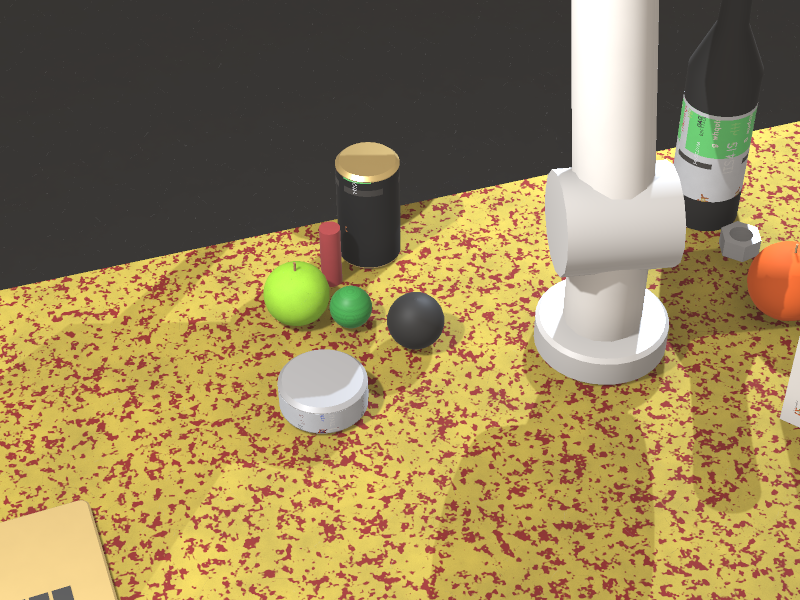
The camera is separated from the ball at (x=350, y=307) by 1.44 m.
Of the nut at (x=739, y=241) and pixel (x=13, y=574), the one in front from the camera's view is pixel (x=13, y=574).
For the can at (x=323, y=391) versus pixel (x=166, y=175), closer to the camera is the can at (x=323, y=391).
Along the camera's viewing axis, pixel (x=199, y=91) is 3.44 m out.
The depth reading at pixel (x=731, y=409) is 1.39 m.
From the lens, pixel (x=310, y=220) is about 3.08 m away.
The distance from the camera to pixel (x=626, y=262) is 1.33 m.
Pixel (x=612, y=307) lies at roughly 1.38 m from the camera.
